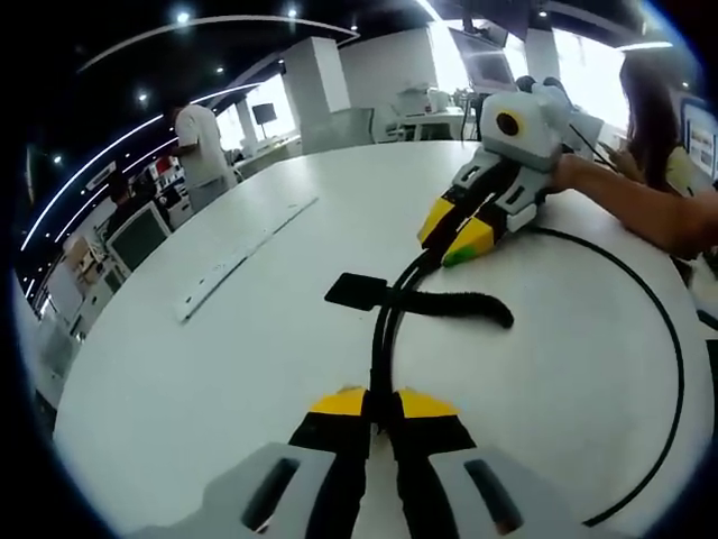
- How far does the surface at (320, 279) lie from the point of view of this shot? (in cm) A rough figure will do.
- ~22 cm
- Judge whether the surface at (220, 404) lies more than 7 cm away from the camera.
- yep
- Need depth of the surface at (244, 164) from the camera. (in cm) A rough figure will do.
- ~210 cm
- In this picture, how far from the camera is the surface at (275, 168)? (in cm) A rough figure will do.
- ~79 cm
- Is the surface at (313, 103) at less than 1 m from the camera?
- nope
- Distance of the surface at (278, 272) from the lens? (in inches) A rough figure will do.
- ~9 in
